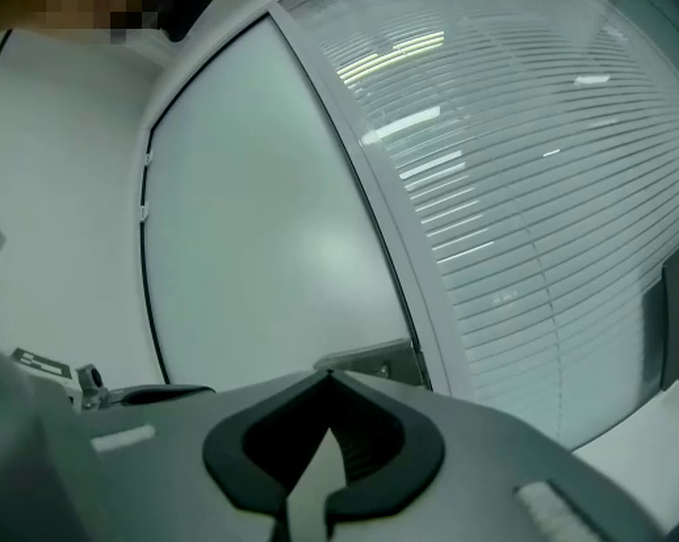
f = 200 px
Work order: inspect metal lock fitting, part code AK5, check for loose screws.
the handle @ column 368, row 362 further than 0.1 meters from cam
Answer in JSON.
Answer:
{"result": true}
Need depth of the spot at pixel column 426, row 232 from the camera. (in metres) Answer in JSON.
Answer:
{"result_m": 0.258}
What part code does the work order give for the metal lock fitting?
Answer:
AK5
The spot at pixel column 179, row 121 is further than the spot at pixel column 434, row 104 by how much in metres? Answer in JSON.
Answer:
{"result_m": 0.325}
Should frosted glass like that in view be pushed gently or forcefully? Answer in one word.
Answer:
Gently
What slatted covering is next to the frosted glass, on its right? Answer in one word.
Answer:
Blinds
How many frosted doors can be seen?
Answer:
There is one frosted door.
